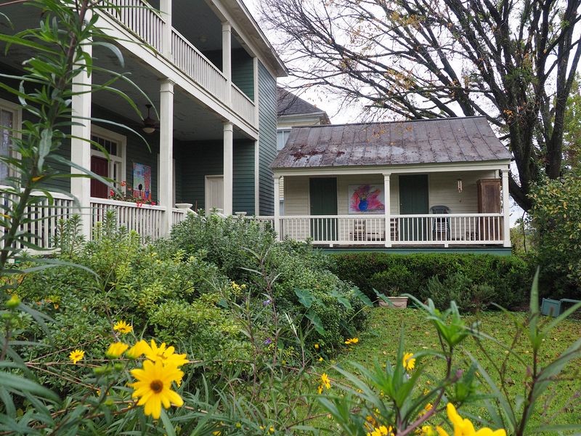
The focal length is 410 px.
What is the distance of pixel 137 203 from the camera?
7805 mm

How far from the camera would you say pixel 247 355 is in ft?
8.79

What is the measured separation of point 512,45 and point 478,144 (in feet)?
11.6

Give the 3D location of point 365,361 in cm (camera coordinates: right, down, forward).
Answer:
(94, 179, 514)

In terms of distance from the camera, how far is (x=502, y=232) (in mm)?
12008

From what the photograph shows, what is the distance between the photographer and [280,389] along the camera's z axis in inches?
62.5

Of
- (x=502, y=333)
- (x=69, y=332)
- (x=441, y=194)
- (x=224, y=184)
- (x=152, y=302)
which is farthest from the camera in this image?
(x=441, y=194)

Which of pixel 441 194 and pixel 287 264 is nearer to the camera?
pixel 287 264

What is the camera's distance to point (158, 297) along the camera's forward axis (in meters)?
3.41

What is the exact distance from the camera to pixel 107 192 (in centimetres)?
1114

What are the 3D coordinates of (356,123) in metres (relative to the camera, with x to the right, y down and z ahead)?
(2.56, -3.69, 16.09)

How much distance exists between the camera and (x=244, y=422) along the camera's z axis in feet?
4.15

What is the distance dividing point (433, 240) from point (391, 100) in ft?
23.0

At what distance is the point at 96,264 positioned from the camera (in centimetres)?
364

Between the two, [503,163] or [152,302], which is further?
[503,163]

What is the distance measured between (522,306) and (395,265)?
3293mm

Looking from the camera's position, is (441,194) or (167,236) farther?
(441,194)

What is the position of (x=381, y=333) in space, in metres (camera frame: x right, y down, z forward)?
(1.50, 1.91, 6.80)

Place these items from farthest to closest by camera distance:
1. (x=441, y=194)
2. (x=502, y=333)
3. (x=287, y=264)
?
(x=441, y=194)
(x=502, y=333)
(x=287, y=264)

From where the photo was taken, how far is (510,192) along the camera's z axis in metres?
16.2

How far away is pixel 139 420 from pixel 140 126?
40.5 feet

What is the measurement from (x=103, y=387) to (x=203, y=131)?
1261 centimetres

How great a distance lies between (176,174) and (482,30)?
455 inches
